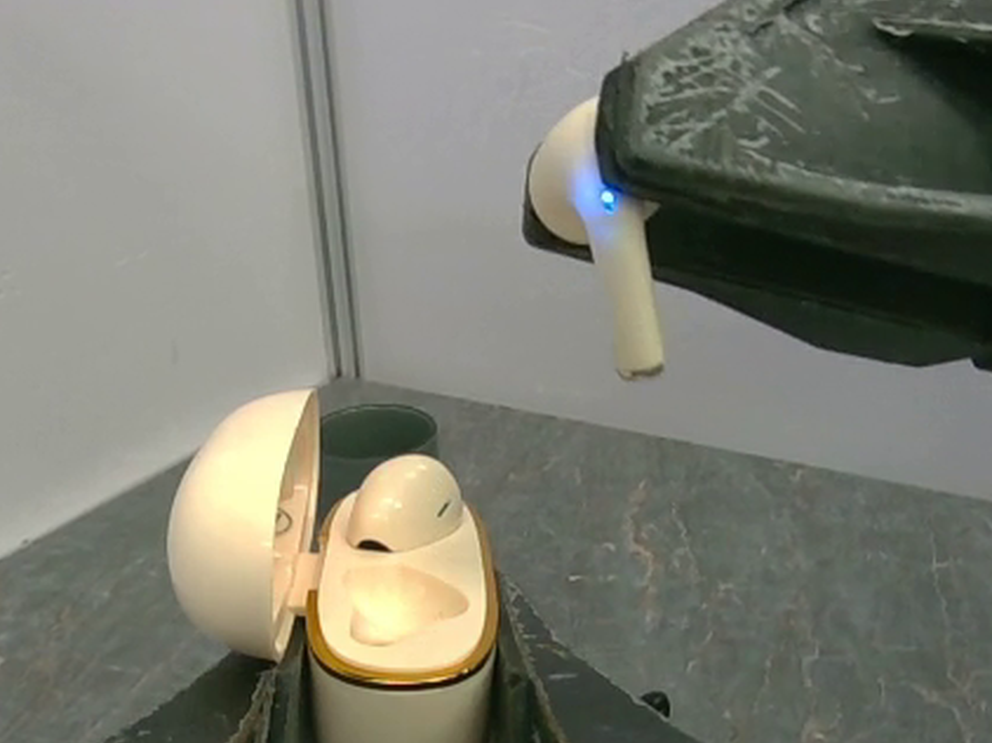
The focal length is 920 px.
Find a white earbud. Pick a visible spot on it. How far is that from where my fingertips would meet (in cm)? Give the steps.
Where the fingertips would meet: at (409, 598), depth ≈ 14.9 cm
White earbud: at (581, 210), depth ≈ 10.2 cm
Ahead = object depth - fingertip depth = 10.2 - 14.9 = -4.7 cm
Right of the fingertips ≈ 2.0 cm
Down from the fingertips ≈ -4.9 cm
Straight-line distance = sqrt(ahead^2 + right^2 + down^2) = sqrt((-4.7)^2 + 2.0^2 + (-4.9)^2) = 7.1 cm
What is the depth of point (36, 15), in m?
0.648
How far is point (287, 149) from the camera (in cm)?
88.4
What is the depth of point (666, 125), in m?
0.094
